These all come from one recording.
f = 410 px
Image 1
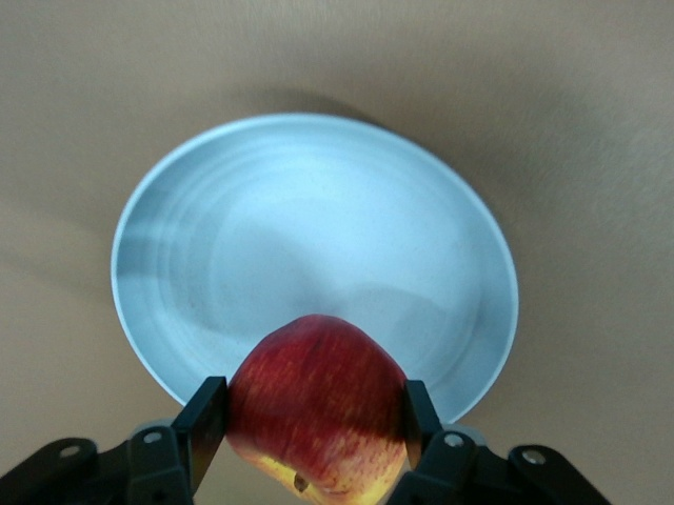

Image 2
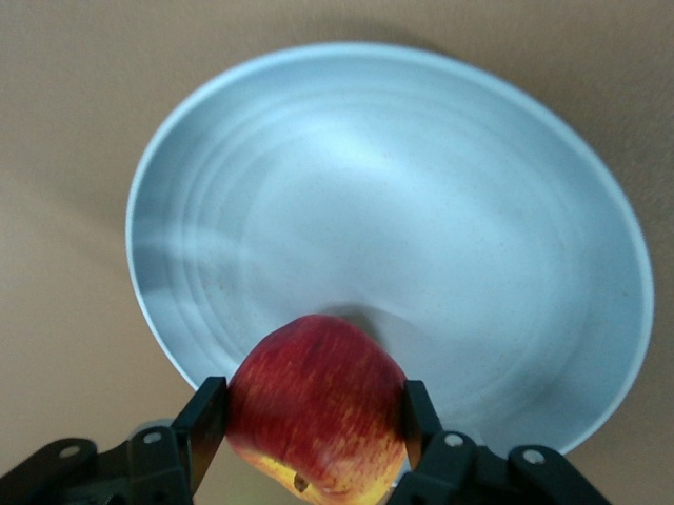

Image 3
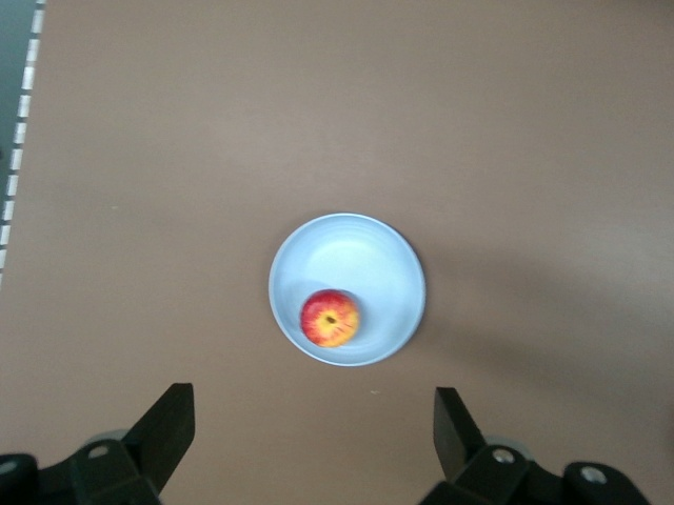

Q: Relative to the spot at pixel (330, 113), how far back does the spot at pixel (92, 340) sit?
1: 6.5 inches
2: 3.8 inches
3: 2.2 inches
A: 2
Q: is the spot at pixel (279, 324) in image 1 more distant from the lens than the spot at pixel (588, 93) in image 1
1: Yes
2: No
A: 1
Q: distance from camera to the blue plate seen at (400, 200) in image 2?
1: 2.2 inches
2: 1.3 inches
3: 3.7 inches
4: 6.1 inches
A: 4
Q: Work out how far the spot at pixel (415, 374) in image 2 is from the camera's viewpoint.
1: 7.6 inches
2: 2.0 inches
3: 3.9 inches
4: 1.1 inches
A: 1
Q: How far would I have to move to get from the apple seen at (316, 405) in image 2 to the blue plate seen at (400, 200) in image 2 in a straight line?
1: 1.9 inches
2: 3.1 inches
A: 2
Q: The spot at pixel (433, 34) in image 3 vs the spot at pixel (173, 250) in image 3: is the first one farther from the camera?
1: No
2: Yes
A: 1
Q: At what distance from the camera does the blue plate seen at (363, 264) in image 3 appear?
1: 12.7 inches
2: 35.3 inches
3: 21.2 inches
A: 3
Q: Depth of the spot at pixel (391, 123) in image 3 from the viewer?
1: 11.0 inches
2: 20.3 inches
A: 2
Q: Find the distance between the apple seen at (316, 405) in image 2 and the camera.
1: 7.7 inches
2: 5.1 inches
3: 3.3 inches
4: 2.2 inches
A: 2
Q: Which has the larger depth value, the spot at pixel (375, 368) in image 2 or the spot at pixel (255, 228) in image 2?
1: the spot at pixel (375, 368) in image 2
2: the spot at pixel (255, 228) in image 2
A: 2
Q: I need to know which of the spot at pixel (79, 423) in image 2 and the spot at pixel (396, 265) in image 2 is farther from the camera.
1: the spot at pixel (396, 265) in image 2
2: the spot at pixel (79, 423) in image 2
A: 2
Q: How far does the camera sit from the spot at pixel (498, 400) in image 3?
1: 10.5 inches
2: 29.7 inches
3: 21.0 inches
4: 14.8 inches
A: 3
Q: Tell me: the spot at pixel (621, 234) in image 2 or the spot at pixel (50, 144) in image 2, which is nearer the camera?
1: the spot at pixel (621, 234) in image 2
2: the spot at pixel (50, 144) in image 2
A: 1
